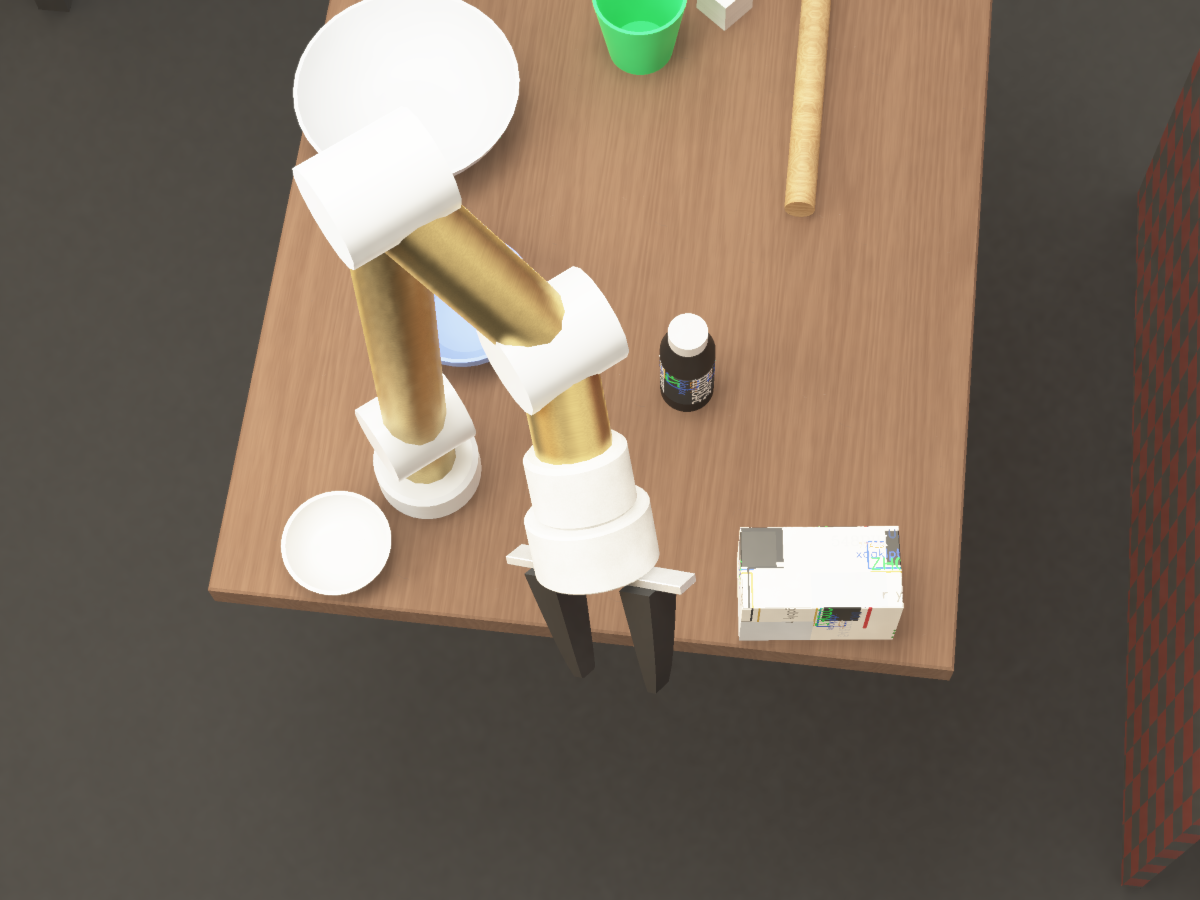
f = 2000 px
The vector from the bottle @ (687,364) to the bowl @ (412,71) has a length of 0.40 m.
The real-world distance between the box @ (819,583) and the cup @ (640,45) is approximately 0.49 m.
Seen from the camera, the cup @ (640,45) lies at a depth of 1.65 m.
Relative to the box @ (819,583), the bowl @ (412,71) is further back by 0.26 m.
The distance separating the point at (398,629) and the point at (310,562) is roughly 0.69 m.
